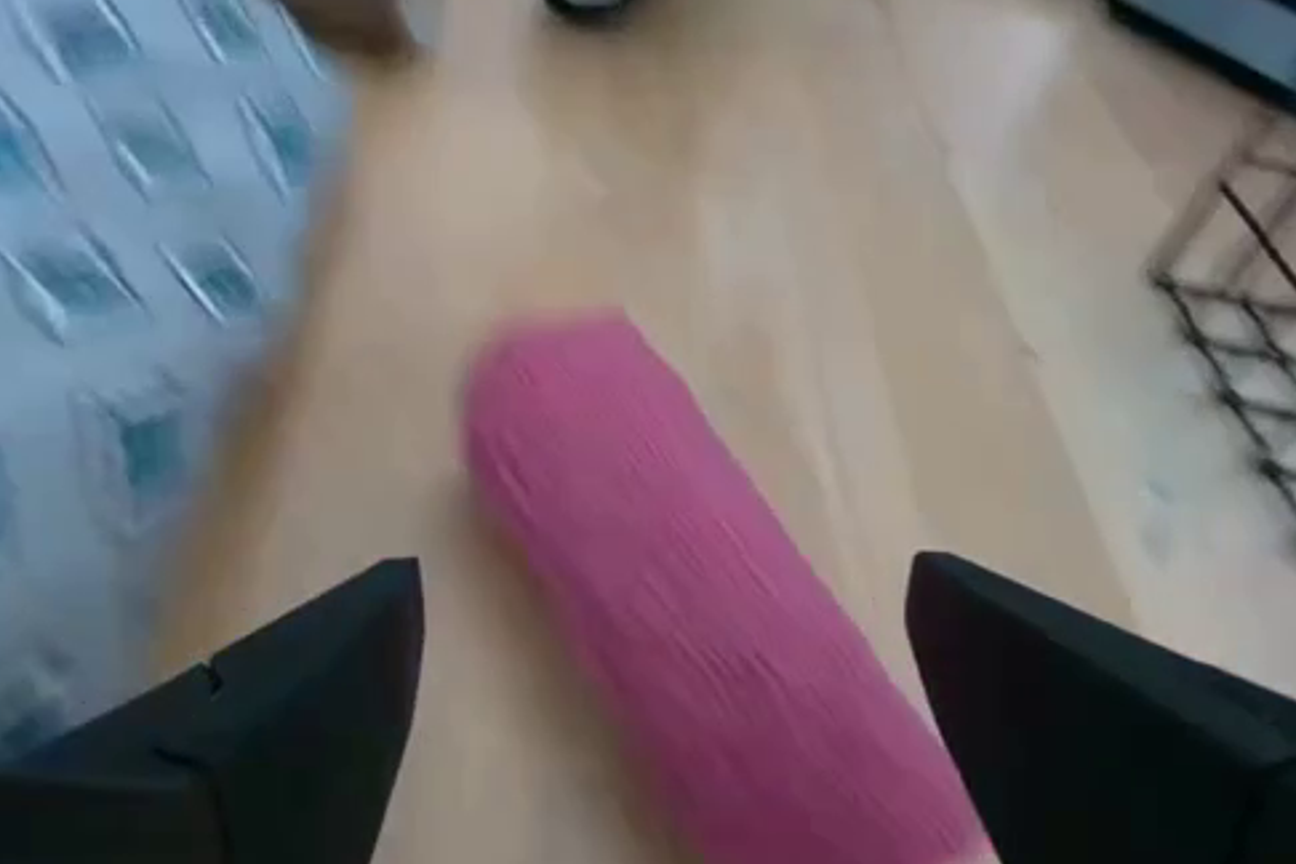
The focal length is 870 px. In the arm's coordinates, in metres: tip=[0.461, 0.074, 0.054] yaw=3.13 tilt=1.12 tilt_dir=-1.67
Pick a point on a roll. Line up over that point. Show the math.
Roll: at (697, 598)
Going straight down, the gripper lands at: (625, 679)
Offset right in the image ≈ 0.009 m
Offset up in the image ≈ 0.008 m
Image right, in the arm's axes = (cos(yaw), sin(yaw)) = (cos(3.13), sin(3.13)) = (-1.000, 0.012)
Image up, in the arm's axes = (-sin(yaw), cos(yaw)) = (-0.012, -1.000)
Move = offset right · image right + offset up · image up = 0.009 · (-1.000, 0.012) + 0.008 · (-0.012, -1.000) = (-0.009, -0.008) m
New position = tip + move = (0.461, 0.074) + (-0.009, -0.008) = (0.452, 0.066) m
Length of the move = √((-0.009)² + (-0.008)²) = 0.012 m
Lined up already (within 0.02 m)? 0.012 < 0.02, so yes
